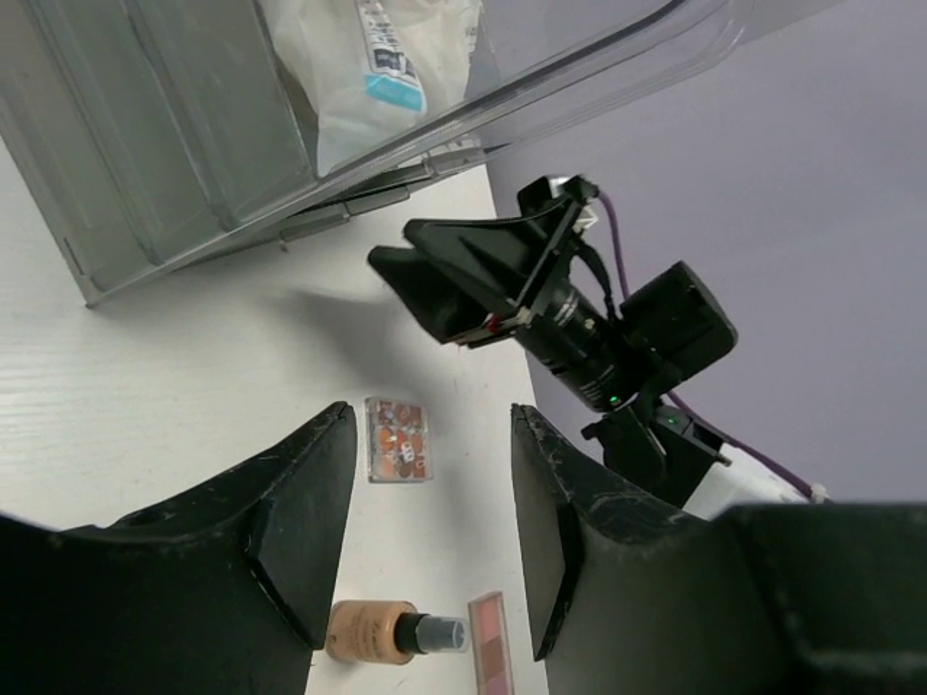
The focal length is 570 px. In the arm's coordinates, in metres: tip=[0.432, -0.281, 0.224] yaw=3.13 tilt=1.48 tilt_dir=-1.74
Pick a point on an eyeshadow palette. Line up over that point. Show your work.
Eyeshadow palette: pixel (397, 426)
Going straight down, the gripper lands at: (37, 512)
Error right in the picture ≈ 0.232 m
Error up in the picture ≈ 0.116 m
Picture right, in the arm's axes = (cos(yaw), sin(yaw)) = (cos(3.13), sin(3.13)) = (-1.000, 0.012)
Picture up, in the arm's axes = (-sin(yaw), cos(yaw)) = (-0.012, -1.000)
Move = error right × picture right + error up × picture up = 0.232 × (-1.000, 0.012) + 0.116 × (-0.012, -1.000) = (-0.233, -0.113) m
Target = tip + move = (0.432, -0.281) + (-0.233, -0.113) = (0.199, -0.394) m
Length of the move = √((-0.233)² + (-0.113)²) = 0.259 m
Lined up before moving (within 0.02 m)? 0.259 ≥ 0.02, so no
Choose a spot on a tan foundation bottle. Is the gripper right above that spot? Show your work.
Tan foundation bottle: pixel (368, 630)
Going straight down, the gripper lands at: (37, 512)
Error right in the picture ≈ 0.184 m
Error up in the picture ≈ -0.039 m
Picture right, in the arm's axes = (cos(yaw), sin(yaw)) = (cos(3.13), sin(3.13)) = (-1.000, 0.012)
Picture up, in the arm's axes = (-sin(yaw), cos(yaw)) = (-0.012, -1.000)
Move = error right × picture right + error up × picture up = 0.184 × (-1.000, 0.012) + (-0.039) × (-0.012, -1.000) = (-0.184, 0.041) m
Target = tip + move = (0.432, -0.281) + (-0.184, 0.041) = (0.248, -0.240) m
Length of the move = √((-0.184)² + 0.041²) = 0.189 m
Lined up (within 0.02 m)? 0.189 ≥ 0.02, so no
